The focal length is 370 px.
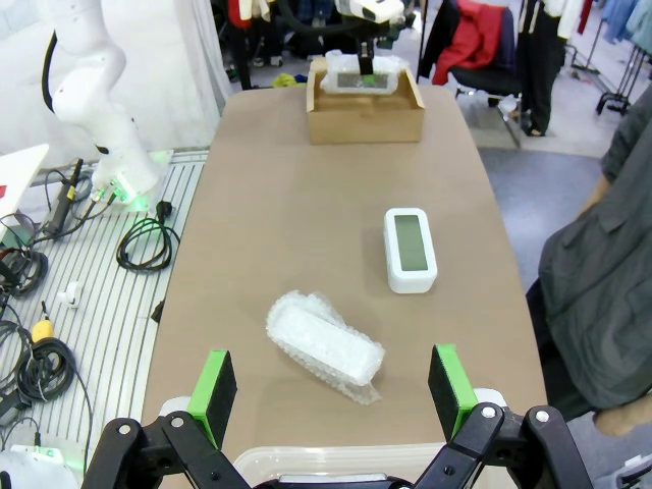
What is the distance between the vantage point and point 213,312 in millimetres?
564

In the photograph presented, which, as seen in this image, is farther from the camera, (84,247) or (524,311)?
(84,247)

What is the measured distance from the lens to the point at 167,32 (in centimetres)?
144.3

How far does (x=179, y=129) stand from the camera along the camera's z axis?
1959mm

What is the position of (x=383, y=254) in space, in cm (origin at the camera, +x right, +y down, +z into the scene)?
(9.3, 0.3, 61.3)

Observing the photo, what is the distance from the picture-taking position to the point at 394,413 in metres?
0.464

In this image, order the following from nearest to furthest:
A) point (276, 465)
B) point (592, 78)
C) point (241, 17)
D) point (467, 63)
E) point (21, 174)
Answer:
point (276, 465) < point (21, 174) < point (241, 17) < point (467, 63) < point (592, 78)

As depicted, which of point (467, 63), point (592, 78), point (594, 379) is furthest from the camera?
point (592, 78)

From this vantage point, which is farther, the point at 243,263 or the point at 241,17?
the point at 241,17

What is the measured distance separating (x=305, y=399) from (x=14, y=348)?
0.755 meters

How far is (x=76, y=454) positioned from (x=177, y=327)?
372 mm

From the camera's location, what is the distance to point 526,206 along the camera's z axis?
6.022 feet

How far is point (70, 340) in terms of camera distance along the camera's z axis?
67.8 centimetres

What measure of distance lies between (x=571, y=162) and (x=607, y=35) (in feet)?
8.955

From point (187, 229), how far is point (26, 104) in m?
1.898

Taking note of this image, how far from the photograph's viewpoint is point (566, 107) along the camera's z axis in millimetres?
2427

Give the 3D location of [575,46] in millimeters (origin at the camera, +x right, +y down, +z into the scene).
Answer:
(2805, -2332, 3050)

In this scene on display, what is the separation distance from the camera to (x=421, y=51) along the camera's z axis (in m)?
2.310

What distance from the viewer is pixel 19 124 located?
5.253 feet

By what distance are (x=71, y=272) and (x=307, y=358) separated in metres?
0.708

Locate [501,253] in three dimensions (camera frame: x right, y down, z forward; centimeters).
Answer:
(30.6, 0.2, 60.3)

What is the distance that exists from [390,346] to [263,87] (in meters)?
2.482

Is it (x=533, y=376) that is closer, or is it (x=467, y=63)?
(x=533, y=376)
